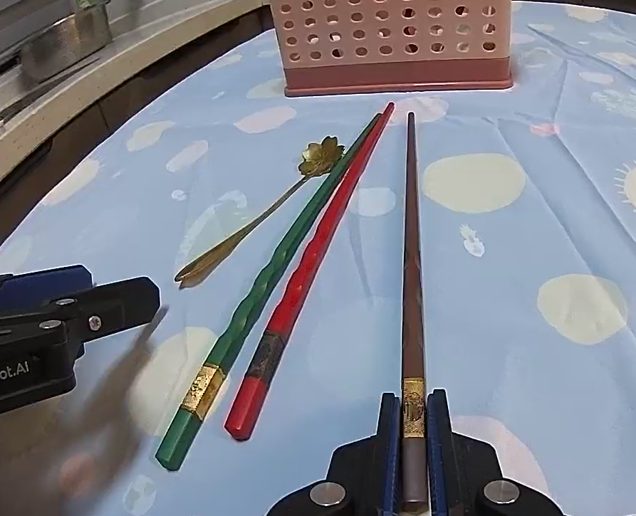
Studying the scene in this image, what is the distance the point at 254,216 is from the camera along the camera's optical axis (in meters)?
0.225

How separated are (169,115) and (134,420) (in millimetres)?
332

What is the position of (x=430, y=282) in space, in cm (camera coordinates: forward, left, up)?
(16.3, -4.2, -0.9)

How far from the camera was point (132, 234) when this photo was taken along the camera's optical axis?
247 mm

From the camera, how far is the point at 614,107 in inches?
9.62

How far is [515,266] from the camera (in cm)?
15.8

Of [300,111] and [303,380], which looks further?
[300,111]

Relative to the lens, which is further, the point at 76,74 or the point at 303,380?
the point at 76,74

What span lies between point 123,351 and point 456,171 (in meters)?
0.181

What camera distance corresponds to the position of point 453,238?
0.585ft

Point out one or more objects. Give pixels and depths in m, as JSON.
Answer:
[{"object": "red chopstick", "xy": [313, 261], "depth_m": 0.184}, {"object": "pink utensil holder", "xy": [387, 13], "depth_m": 0.283}, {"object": "dark brown chopstick", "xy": [411, 261], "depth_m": 0.170}, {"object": "green chopstick", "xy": [263, 290], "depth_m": 0.177}]

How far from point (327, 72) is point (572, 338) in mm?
281

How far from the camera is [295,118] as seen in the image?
0.310m

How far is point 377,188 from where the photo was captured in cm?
21.8

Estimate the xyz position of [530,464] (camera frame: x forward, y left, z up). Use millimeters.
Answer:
(101, -56, -57)

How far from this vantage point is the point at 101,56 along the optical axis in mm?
665

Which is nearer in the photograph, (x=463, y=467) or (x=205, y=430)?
(x=463, y=467)

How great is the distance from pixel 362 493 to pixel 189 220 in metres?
0.193
